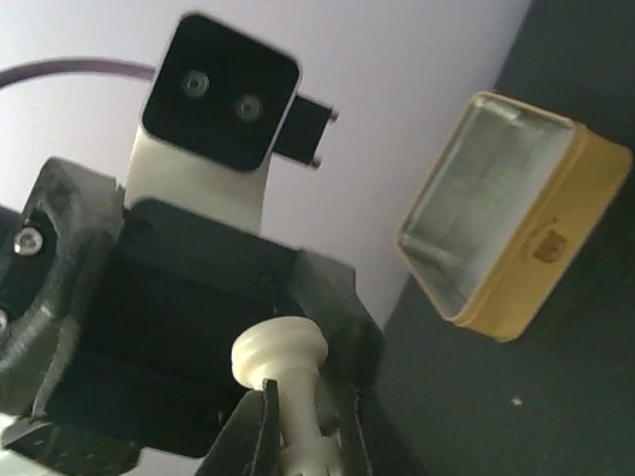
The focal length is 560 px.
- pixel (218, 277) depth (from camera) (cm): 16.6
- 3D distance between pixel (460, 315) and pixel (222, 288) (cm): 31.3
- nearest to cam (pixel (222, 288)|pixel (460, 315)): pixel (222, 288)
